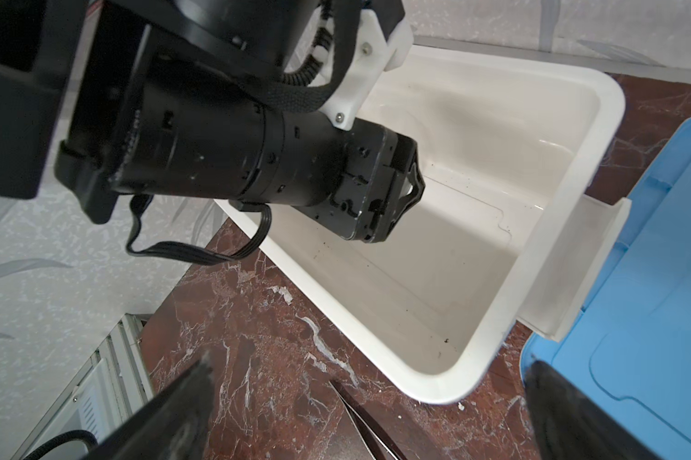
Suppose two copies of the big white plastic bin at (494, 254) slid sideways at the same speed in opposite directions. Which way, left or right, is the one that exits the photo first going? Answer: Right
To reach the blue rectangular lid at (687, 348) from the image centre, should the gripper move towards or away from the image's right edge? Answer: Towards
